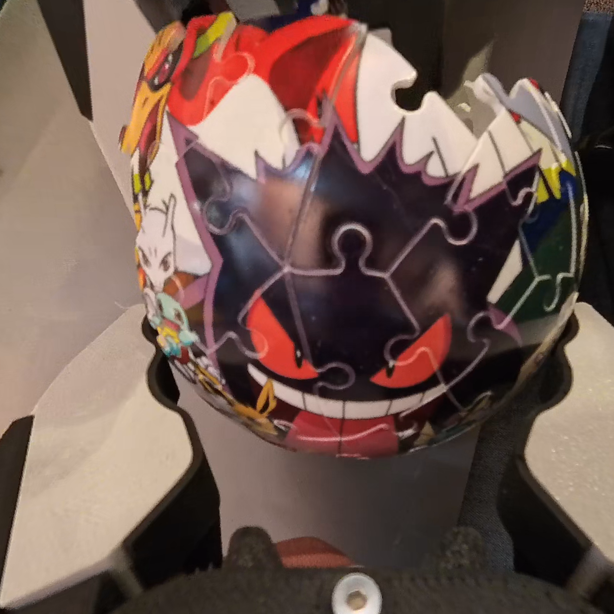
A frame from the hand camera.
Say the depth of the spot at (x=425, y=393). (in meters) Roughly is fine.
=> 0.08 m.
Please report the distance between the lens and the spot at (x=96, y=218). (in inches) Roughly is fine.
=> 8 in.
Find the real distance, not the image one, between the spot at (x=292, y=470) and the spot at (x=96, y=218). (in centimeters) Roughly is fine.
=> 15 cm.
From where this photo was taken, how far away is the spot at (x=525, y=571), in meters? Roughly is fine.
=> 0.18 m.
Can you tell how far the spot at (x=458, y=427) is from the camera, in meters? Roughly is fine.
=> 0.09 m.
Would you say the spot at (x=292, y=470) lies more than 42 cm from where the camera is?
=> No.
